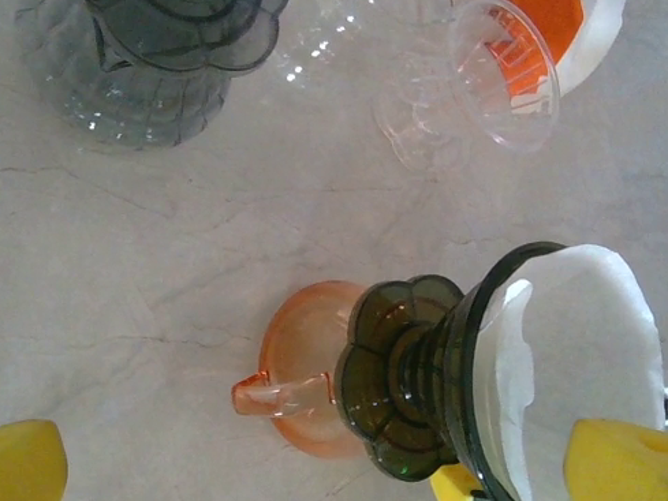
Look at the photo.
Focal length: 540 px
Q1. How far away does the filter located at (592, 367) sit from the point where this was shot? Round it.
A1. The filter located at (592, 367) sits about 19 centimeters away.

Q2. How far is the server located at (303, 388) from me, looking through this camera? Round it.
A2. 25 centimeters.

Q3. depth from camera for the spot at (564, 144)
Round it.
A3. The spot at (564, 144) sits about 52 centimeters away.

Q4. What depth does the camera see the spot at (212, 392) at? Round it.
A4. About 29 centimeters.

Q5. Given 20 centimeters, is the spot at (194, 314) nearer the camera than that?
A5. No.

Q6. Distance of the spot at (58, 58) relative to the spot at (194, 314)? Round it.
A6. Straight line: 14 centimeters.

